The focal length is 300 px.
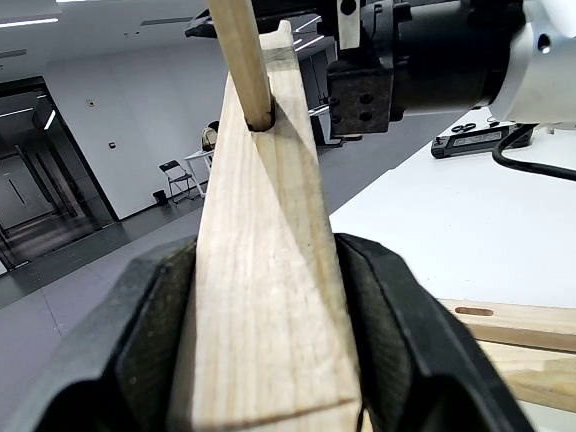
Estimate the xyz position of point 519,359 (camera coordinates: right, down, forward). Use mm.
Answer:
(191, 118, 244)

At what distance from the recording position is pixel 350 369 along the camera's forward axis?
62mm

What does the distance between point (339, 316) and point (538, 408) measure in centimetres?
25.8

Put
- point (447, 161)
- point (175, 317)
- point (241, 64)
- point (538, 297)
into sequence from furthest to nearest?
point (447, 161) → point (538, 297) → point (241, 64) → point (175, 317)

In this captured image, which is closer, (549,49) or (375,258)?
(375,258)

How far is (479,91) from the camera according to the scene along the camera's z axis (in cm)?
18.7

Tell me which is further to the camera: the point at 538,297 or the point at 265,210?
the point at 538,297

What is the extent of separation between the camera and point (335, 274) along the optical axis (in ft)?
0.253

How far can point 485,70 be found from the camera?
0.593 feet

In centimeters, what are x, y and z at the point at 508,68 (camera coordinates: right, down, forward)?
(12.6, -8.4, 17.8)

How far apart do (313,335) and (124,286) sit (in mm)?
42

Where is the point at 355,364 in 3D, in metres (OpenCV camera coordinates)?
(0.014, 0.032, 0.063)

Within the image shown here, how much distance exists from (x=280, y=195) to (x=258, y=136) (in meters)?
0.032

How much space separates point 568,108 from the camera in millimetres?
178

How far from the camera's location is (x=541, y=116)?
7.23 inches

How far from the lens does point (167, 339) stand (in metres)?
0.065

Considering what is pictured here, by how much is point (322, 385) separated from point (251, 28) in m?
0.099

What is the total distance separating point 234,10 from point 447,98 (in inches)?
6.06

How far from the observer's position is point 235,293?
0.077 meters

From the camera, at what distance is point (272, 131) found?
11.8cm

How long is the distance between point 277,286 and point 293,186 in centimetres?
3.6

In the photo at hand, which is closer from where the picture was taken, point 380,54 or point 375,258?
point 375,258

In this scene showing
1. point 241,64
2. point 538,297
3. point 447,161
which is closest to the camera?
point 241,64
